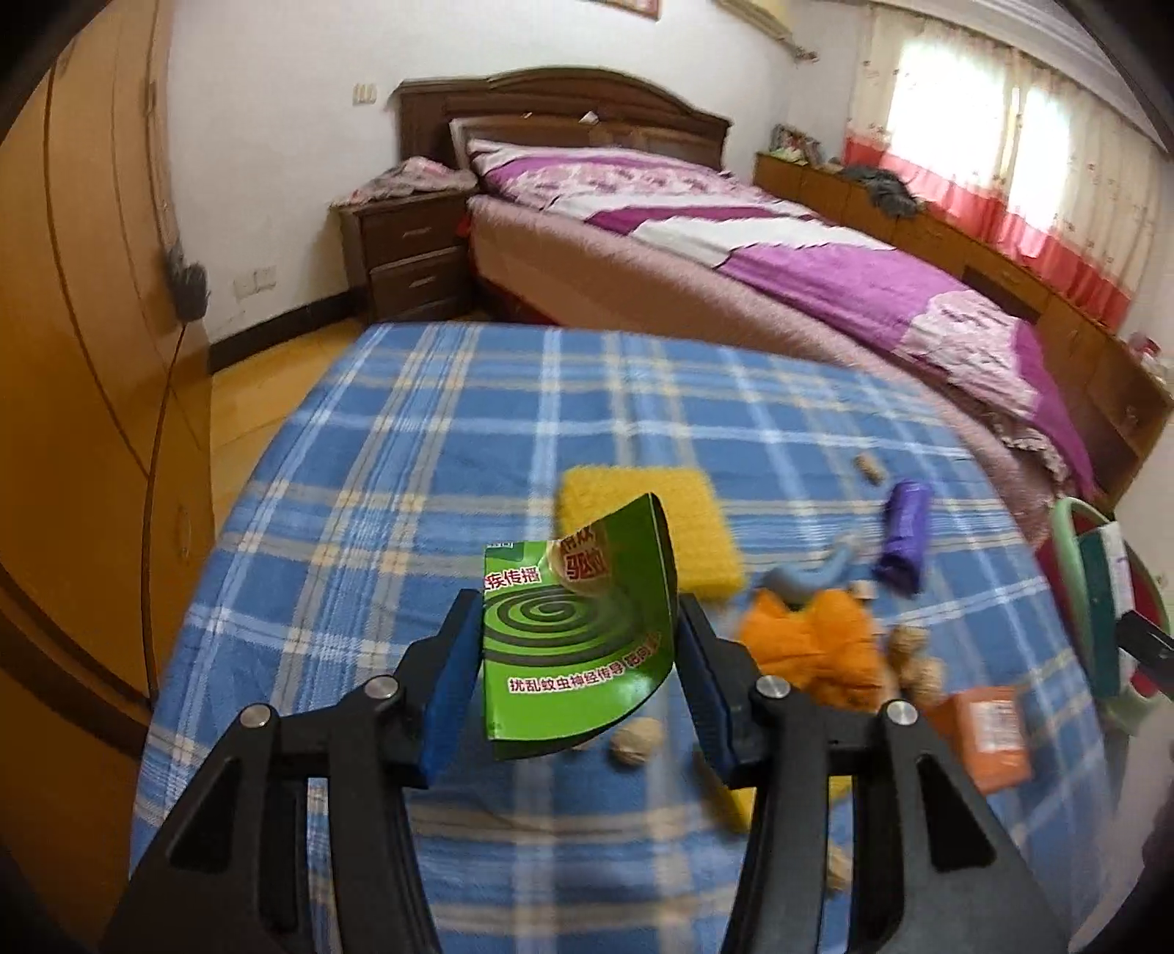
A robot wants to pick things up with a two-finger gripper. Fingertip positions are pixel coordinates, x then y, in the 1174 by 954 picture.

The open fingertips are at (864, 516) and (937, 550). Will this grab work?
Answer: Yes

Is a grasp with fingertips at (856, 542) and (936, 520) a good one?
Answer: Yes

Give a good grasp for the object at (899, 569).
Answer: [[869, 519], [933, 552]]

